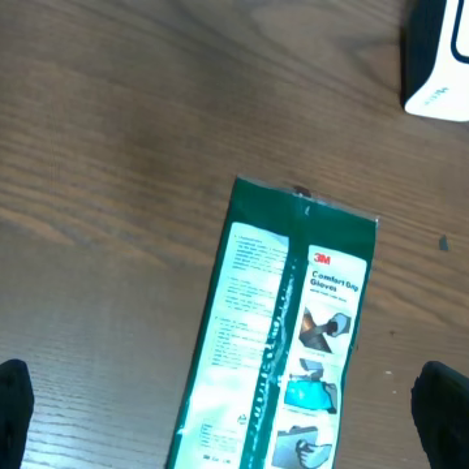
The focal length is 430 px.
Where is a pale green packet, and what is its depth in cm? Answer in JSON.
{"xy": [266, 379], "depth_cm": 34.5}
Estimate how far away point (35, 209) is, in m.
0.336
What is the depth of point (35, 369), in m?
0.319
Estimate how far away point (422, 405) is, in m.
0.092
